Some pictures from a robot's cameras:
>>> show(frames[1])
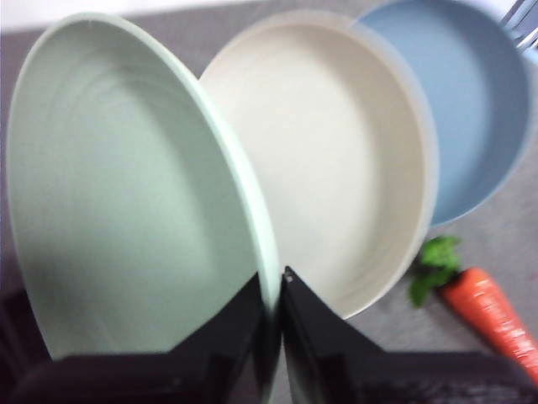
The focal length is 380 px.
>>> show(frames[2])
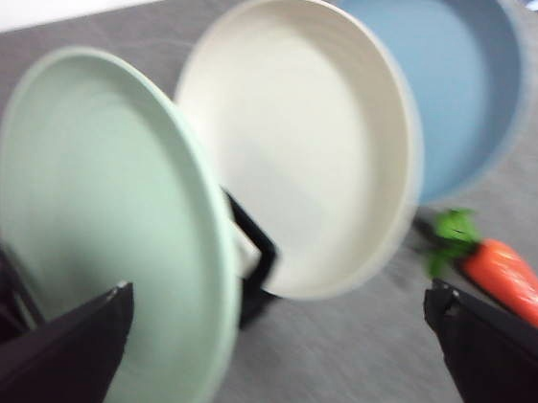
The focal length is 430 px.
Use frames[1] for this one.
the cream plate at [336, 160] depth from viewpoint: 261 millimetres
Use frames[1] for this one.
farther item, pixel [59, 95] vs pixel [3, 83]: pixel [3, 83]
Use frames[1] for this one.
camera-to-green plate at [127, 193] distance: 182 millimetres
